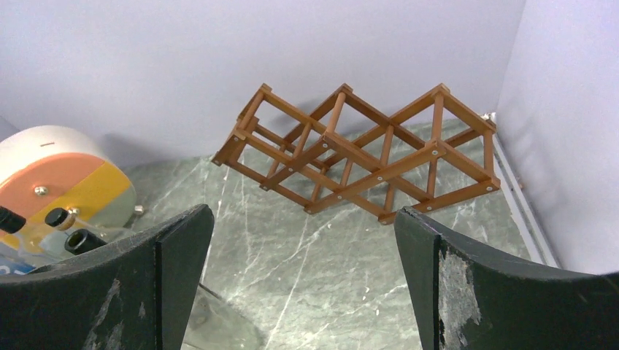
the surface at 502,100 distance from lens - 682 mm
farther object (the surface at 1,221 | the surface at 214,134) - the surface at 214,134
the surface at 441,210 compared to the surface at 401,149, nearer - the surface at 441,210
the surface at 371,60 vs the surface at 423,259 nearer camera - the surface at 423,259
